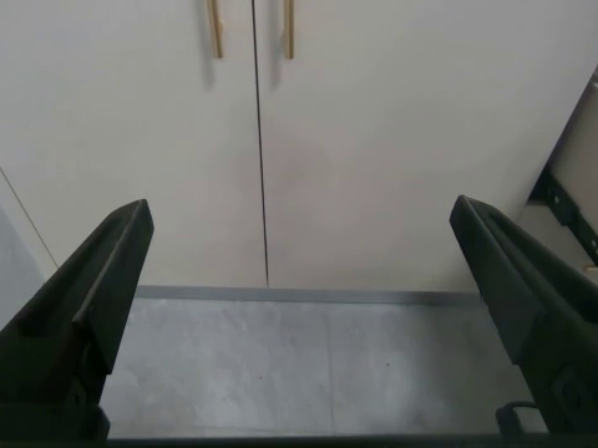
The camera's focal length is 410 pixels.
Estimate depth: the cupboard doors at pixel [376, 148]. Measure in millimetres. Close to 581 mm.
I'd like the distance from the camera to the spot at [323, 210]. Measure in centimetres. I'd say 65.7 cm.
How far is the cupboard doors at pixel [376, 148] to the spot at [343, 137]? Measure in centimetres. About 5.3 cm, straight-line.
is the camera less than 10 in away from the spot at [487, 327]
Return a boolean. False
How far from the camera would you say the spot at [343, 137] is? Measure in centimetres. About 56.8 cm from the camera.
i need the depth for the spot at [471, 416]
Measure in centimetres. It's 71.2 cm away.
